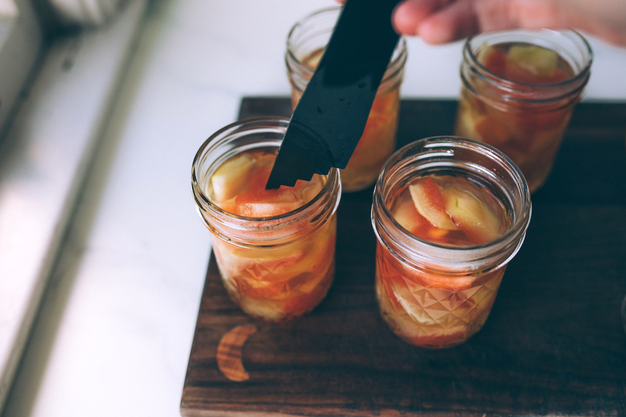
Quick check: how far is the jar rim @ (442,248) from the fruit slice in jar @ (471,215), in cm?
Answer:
About 3.8cm apart.
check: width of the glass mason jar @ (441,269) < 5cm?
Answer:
no
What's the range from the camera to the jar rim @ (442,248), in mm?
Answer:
Roughly 303mm.
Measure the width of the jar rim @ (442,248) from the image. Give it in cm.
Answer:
It's about 6.9cm across.
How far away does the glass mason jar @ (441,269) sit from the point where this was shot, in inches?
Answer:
Roughly 12.4in from the viewpoint.
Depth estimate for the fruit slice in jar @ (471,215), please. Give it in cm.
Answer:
About 33.3cm from the camera.
